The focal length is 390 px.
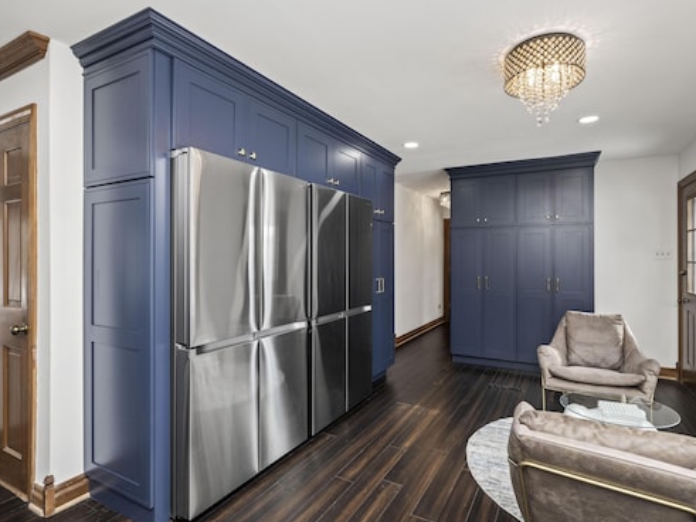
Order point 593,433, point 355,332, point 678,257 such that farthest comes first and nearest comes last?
point 678,257
point 355,332
point 593,433

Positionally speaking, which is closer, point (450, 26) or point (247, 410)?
point (450, 26)

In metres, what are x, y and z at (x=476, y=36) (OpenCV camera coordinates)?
(0.70, -1.21, 2.00)

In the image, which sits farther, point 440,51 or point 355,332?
point 355,332

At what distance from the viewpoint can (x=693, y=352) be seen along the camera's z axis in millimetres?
3858

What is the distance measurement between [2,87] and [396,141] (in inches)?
119

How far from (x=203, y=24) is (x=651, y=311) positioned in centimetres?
532

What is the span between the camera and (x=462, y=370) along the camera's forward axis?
15.7 feet

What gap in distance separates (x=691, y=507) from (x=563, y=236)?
3.78 m

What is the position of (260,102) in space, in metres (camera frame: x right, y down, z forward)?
(-0.58, -1.07, 2.63)

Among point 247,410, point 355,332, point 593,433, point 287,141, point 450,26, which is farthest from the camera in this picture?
point 355,332

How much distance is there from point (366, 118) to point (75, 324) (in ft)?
8.36

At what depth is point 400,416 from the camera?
343 centimetres

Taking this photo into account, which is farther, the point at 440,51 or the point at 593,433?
the point at 440,51

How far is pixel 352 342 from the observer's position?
3.37m

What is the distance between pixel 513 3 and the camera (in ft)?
5.66

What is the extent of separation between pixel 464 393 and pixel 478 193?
8.34ft

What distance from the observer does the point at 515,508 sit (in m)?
2.12

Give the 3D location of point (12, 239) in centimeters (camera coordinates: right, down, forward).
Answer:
(-199, -13, 244)

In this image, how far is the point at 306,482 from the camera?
2.46 metres

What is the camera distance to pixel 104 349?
88.7 inches

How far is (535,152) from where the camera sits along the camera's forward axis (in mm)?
4287

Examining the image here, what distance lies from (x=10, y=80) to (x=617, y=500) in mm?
3679
